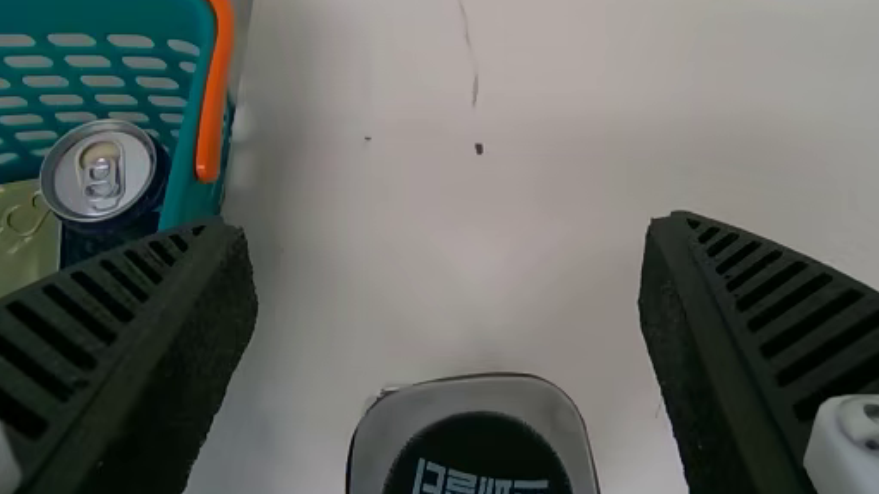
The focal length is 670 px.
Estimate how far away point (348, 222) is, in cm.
33.3
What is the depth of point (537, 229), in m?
0.334
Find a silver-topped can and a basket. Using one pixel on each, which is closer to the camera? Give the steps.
Silver-topped can: at (104, 174), depth: about 32.3 cm
Basket: at (61, 42), depth: about 37.6 cm
Comparison: 32.3 < 37.6
Closer to the camera: silver-topped can
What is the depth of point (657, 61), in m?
0.378
